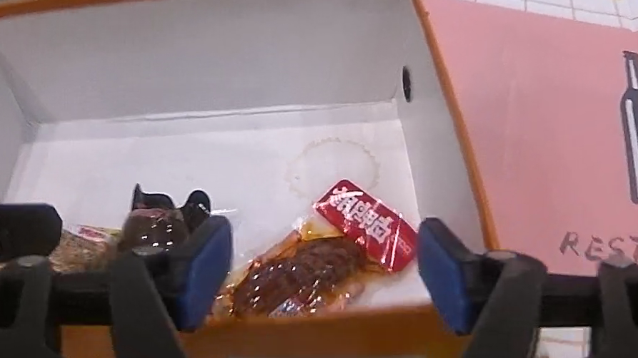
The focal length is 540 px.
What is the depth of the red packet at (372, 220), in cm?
31.7
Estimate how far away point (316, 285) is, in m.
0.272
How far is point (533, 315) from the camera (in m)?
0.072
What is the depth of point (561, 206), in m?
0.323
